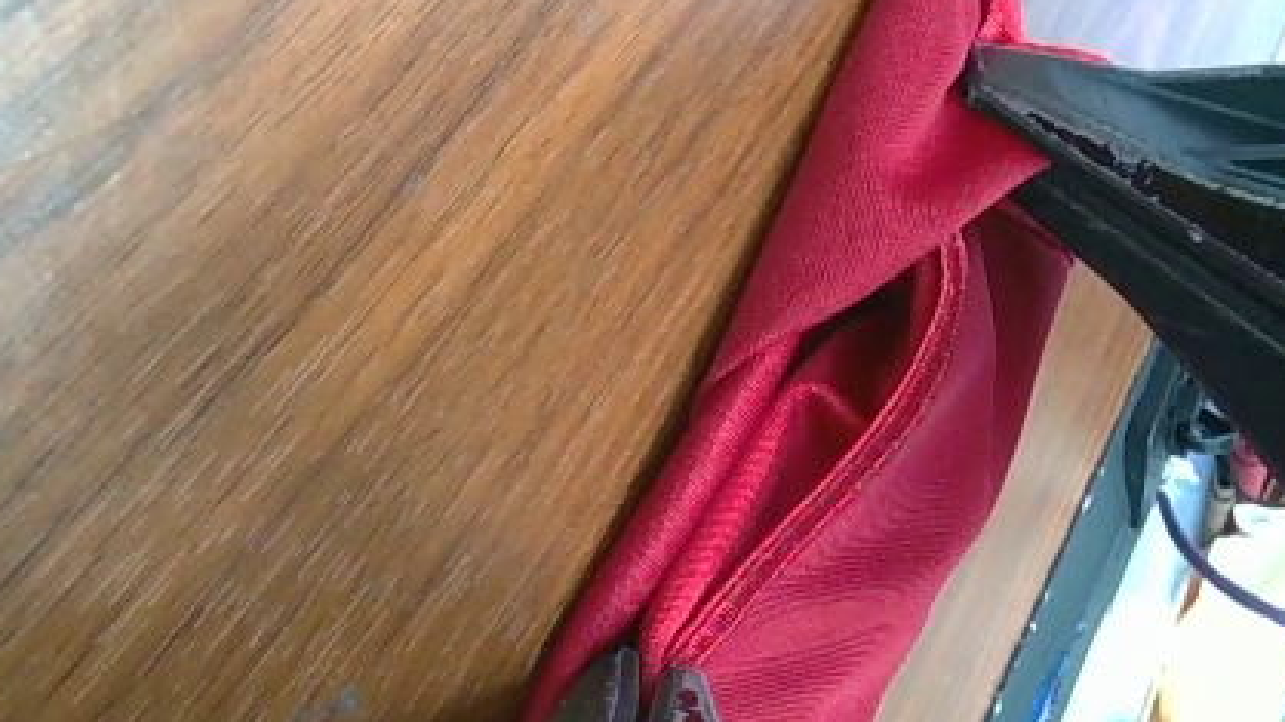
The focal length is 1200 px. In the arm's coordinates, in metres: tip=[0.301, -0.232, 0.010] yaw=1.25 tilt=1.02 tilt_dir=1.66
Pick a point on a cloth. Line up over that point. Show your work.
Cloth: pixel (788, 554)
Where the gripper would land: (596, 667)
Gap right in the picture: about 0.020 m
Gap up in the picture: about 0.012 m
Picture right, in the arm's axes = (cos(yaw), sin(yaw)) = (cos(1.25), sin(1.25)) = (0.315, 0.949)
Picture up, in the arm's axes = (-sin(yaw), cos(yaw)) = (-0.949, 0.315)
Move = gap right * picture right + gap up * picture up = 0.020 * (0.315, 0.949) + 0.012 * (-0.949, 0.315) = (-0.005, 0.023) m
Goal = tip + move = (0.301, -0.232) + (-0.005, 0.023) = (0.296, -0.209) m
Distance to move = sqrt((-0.005)^2 + 0.023^2) = 0.024 m
Lined up already (within 0.02 m)? 0.024 >= 0.02, so no
